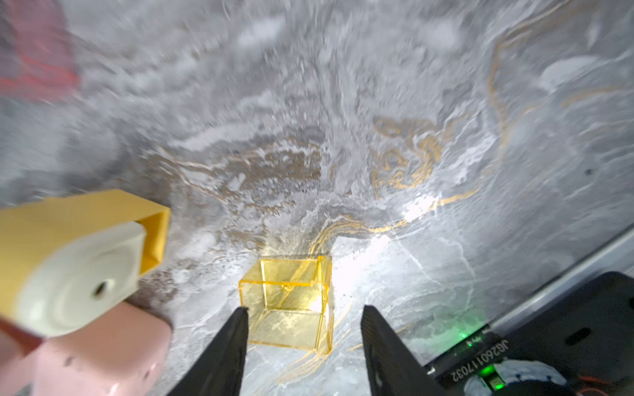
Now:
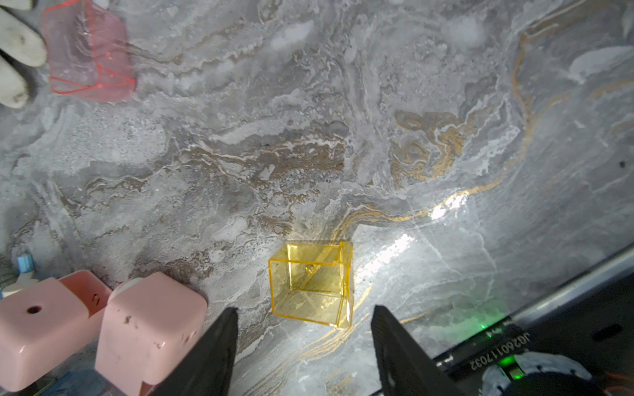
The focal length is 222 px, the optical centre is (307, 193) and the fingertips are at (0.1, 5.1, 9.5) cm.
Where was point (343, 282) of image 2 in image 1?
[323, 299]
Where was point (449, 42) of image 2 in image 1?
[427, 45]
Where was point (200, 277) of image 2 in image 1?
[163, 300]
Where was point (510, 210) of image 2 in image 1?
[488, 218]
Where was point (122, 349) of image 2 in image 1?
out of view
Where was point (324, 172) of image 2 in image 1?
[299, 181]
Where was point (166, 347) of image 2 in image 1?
[119, 390]
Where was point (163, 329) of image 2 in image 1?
[114, 369]
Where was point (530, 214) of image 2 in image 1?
[506, 221]
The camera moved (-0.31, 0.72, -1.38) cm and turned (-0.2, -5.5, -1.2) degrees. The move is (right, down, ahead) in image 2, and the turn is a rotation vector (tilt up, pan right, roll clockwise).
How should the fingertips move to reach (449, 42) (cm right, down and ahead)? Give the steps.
Same point in image 1: (427, 45)
Lens distortion: small, but non-square pixels can throw off triangulation
Depth ≈ 14.2 cm
Right of the camera ≈ 9.2 cm
Down from the camera ≈ -9.1 cm
Offset = (right, down, depth) − fingertips = (9.2, -9.1, 14.2) − (0.1, 5.1, 9.5) = (9.1, -14.2, 4.7) cm
Between the fingers? no
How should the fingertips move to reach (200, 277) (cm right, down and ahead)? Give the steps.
Same point in image 1: (163, 300)
Lens distortion: small
Without the rotation = (163, 300) rotated by (0.2, 5.5, 1.2) degrees = (190, 291)
Disparity in y = 291 − 277 = 14 px
Pixels from centre = 291 − 193 = 98 px
Depth = (focal length × move down − pixels from centre × move ahead) ÷ disparity = (222 × 0.72 − 98 × (-1.38)) ÷ 14 = (159.84 − (-135.24)) ÷ 14 = 295.08 ÷ 14 = 21.1 cm
Right of the camera ≈ -10.1 cm
Down from the camera ≈ 7.4 cm
Offset = (right, down, depth) − fingertips = (-10.1, 7.4, 21.1) − (0.1, 5.1, 9.5) = (-10.2, 2.3, 11.6) cm
Between the fingers? no
